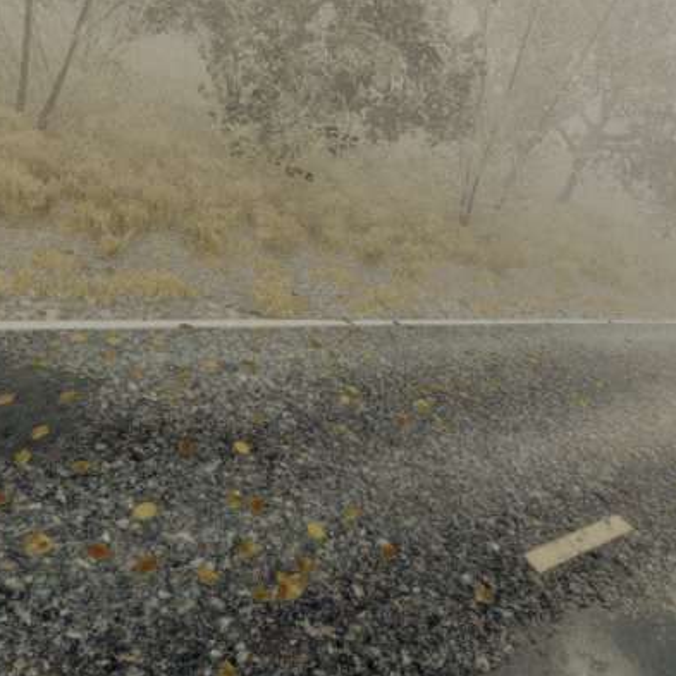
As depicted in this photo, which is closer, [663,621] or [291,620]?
[291,620]

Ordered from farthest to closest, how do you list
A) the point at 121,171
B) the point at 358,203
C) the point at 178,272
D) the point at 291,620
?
the point at 358,203, the point at 121,171, the point at 178,272, the point at 291,620

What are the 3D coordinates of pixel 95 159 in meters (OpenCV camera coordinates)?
(-4.11, -3.02, 9.14)

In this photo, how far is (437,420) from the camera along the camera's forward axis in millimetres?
5642

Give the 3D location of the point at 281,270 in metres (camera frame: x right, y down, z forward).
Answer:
(-0.87, -1.00, 8.25)

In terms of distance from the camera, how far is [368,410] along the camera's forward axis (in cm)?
538

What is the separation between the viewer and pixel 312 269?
8.60m

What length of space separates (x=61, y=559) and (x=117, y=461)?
84 cm

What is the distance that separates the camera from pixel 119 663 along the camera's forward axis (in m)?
2.61

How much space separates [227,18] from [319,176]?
424cm

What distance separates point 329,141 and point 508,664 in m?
9.20

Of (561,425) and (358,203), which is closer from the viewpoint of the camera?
(561,425)

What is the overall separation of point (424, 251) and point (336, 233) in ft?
9.00

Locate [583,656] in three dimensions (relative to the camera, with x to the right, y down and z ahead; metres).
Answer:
(1.62, 2.12, 3.71)

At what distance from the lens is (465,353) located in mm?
7389

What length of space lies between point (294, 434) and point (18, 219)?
4.67 m

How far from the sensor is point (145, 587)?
2.99 metres

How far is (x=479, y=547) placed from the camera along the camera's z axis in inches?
166

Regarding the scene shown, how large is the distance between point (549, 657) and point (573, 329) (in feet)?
24.4

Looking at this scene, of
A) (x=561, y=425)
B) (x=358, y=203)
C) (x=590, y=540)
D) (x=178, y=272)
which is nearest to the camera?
(x=590, y=540)

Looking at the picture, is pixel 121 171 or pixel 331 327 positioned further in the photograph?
pixel 121 171

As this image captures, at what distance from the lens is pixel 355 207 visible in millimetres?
12410

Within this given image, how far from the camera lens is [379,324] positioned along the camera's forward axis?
7420 millimetres
